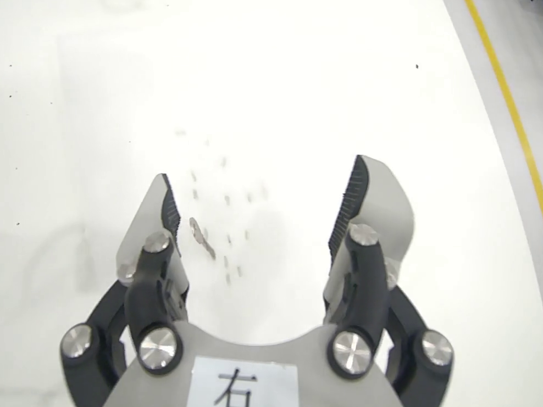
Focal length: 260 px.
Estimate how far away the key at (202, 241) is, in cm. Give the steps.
True span ≈ 3.5 cm
Opposite edges: (189, 219), (213, 259)
Apparent span = √((213 − 189)² + (259 − 219)²) = 47 px
Distance from the camera = focal length × true span / apparent span = 260 × 3.5 / 47 = 19.4 cm
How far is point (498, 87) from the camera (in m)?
1.530
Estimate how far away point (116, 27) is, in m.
0.215
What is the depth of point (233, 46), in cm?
23.7
